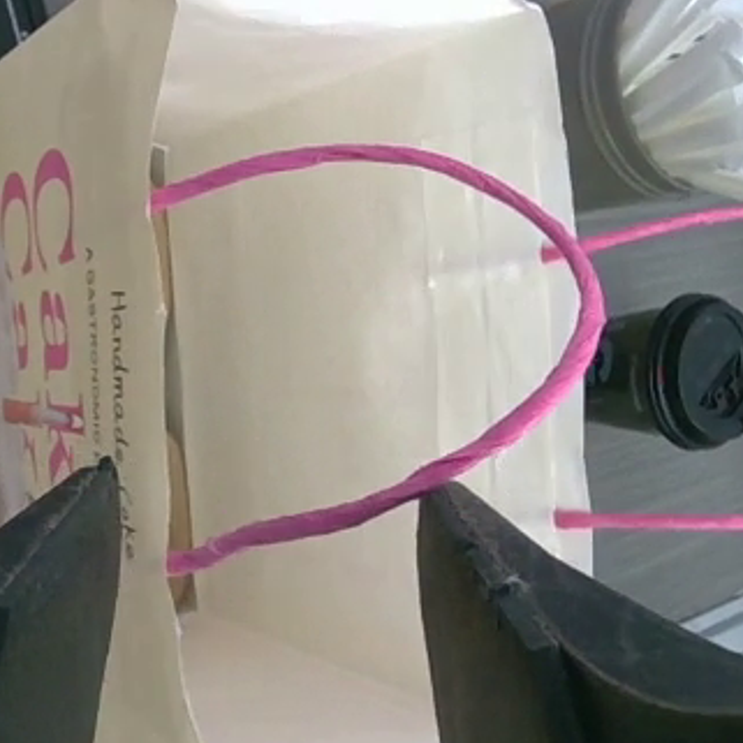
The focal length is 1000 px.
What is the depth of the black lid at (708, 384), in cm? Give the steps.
Physical size ≈ 8.4 cm
Edges: (708, 297), (708, 447)
Size in pixels = 447 - 297 = 150 px
Depth = focal length * physical size / size in pixels = 1000 * 8.4 / 150 = 56.0 cm
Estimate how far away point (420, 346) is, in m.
0.319
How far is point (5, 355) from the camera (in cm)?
29.5
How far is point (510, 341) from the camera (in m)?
0.296
